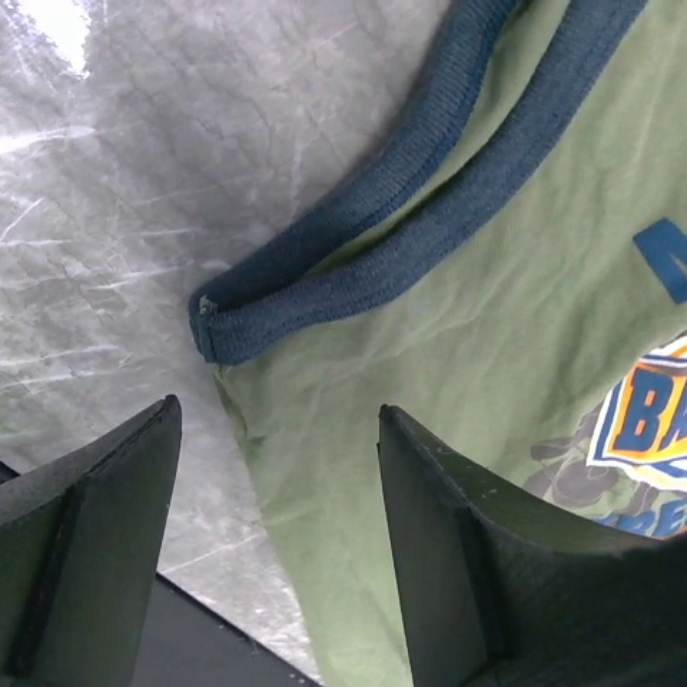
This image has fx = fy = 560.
- I need to center on the navy-edged strap located at 239,315. Shift left or right?
= left
- How far ahead of your fingertips is the navy-edged strap located at 239,315, counting only the way the gripper faces (centimetres)? Digits only.
= 2.6
- How far ahead along the tool axis is the cloth located at 484,299 from the TCP (centimetres)? Digits only.
= 4.6
